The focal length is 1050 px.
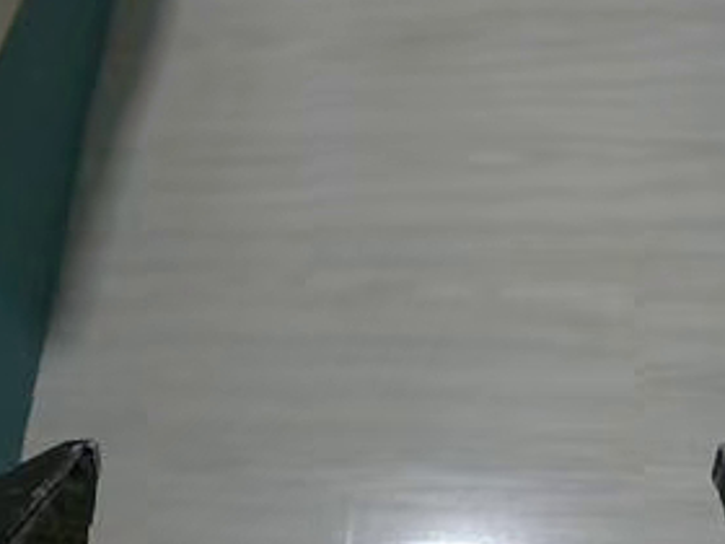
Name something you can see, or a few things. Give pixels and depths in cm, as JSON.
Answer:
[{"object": "bare pale wood floor", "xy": [524, 200], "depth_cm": 97.8}]

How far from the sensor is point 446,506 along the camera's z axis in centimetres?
83.3

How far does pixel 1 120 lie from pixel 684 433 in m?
0.608

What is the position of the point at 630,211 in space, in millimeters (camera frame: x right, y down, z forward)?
(239, -52, 960)

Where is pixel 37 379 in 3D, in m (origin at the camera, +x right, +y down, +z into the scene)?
(-0.289, 0.097, 0.935)

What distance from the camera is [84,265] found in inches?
39.33

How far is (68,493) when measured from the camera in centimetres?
9.8

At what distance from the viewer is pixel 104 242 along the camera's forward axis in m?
1.013

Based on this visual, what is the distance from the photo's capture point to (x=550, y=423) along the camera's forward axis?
2.825ft

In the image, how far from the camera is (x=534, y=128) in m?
1.023

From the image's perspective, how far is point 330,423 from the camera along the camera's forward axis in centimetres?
88.0

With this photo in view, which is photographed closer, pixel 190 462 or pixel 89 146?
pixel 190 462

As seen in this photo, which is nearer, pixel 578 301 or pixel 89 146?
pixel 578 301

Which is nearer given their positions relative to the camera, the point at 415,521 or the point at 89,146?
the point at 415,521

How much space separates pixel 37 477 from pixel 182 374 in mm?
835

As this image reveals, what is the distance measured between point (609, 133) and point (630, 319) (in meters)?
0.200

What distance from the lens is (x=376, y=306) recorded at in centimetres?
93.5

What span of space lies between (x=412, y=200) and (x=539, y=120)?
0.148 m
